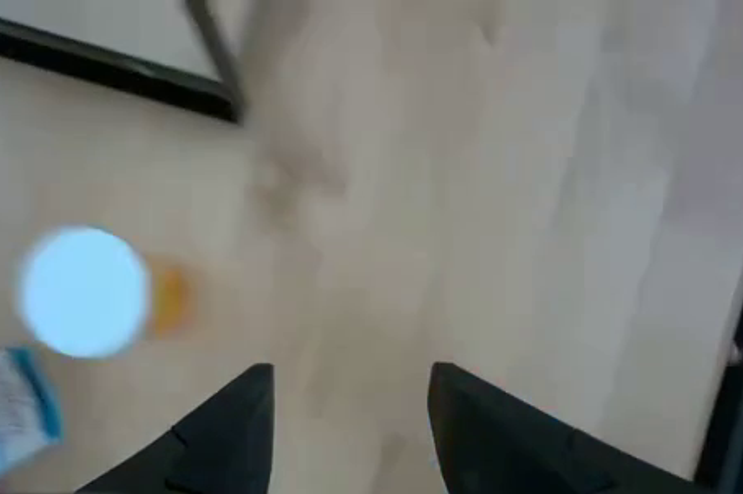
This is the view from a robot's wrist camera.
gripper aperture needed for the white cap?
A) 9.3 cm
B) 4.7 cm
Answer:
B)
Of the two, the white cap and the blue label, which is closest to the camera?
A) the blue label
B) the white cap
Answer:
B)
